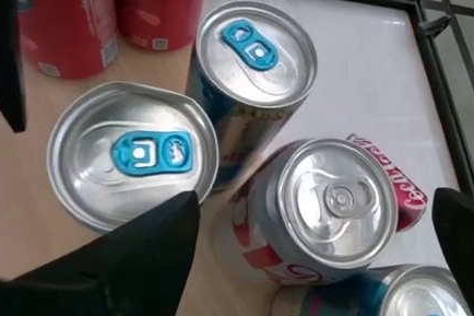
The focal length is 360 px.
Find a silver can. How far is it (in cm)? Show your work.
Position in the image: (306, 225)
Endpoints: (305, 140), (305, 282)
Size in pixels = 282 - 140 = 142 px
Real size ≈ 5.8 cm
Distance = focal length × real size / size in pixels = 360 × 5.8 / 142 = 14.7 cm
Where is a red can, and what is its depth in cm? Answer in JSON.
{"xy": [68, 23], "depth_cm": 19.5}
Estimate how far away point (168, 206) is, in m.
0.09
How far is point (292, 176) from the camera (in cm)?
14.3
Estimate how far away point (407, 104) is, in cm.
54.9
